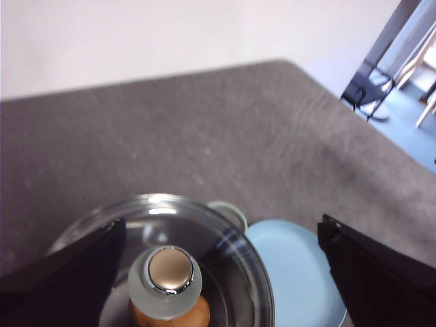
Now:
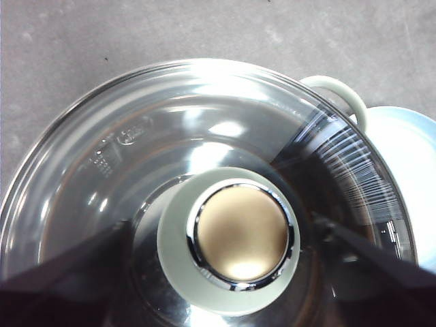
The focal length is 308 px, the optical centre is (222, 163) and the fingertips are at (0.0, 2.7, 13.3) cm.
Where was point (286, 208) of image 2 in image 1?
[192, 260]
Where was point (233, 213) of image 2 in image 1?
[165, 260]
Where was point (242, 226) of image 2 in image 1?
[169, 265]
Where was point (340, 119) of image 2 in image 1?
[233, 227]
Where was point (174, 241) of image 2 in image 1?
[138, 282]
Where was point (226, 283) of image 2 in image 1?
[164, 291]
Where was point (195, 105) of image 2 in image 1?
[149, 222]
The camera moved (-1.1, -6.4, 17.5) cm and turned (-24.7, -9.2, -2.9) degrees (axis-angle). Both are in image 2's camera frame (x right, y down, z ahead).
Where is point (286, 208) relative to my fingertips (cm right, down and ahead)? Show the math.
In image 1: (192, 260)
Lens distortion: small
Without the rotation = (192, 260) rotated by (24.7, 9.2, 2.9) degrees = (241, 123)
Shift in y = 123 − 208 = -85 px
Pixels from centre = 123 − 163 = -40 px
Depth = (focal length × move down − pixels from centre × move ahead) / shift = (308 × (-6.4) − (-40) × 17.5) / (-85) = (-1971.2 − (-700)) / (-85) = -1271.2 / (-85) = 15.0 cm
Right of the camera = (x − centre x) × depth / focal length = (286 − 222) × 15.0 / 308 = 3.1 cm
Down from the camera = (y − centre y) × depth / focal length = (208 − 163) × 15.0 / 308 = 2.2 cm
Offset = (right, down, depth) − fingertips = (3.1, 2.2, 15.0) − (0.0, 2.7, 13.3) = (3.1, -0.5, 1.7) cm
Would the fingertips close on that exact spot? no
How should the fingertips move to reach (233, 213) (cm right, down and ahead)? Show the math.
In image 1: (165, 260)
Lens distortion: small
Without the rotation = (165, 260) rotated by (24.7, 9.2, 2.9) degrees = (216, 122)
Shift in y = 122 − 213 = -91 px
Pixels from centre = 122 − 163 = -41 px
Depth = (focal length × move down − pixels from centre × move ahead) / shift = (308 × (-6.4) − (-41) × 17.5) / (-91) = (-1971.2 − (-717.5)) / (-91) = -1253.7 / (-91) = 13.8 cm
Right of the camera = (x − centre x) × depth / focal length = (233 − 222) × 13.8 / 308 = 0.5 cm
Down from the camera = (y − centre y) × depth / focal length = (213 − 163) × 13.8 / 308 = 2.2 cm
Offset = (right, down, depth) − fingertips = (0.5, 2.2, 13.8) − (0.0, 2.7, 13.3) = (0.5, -0.5, 0.5) cm
Would the fingertips close on that exact spot? maybe
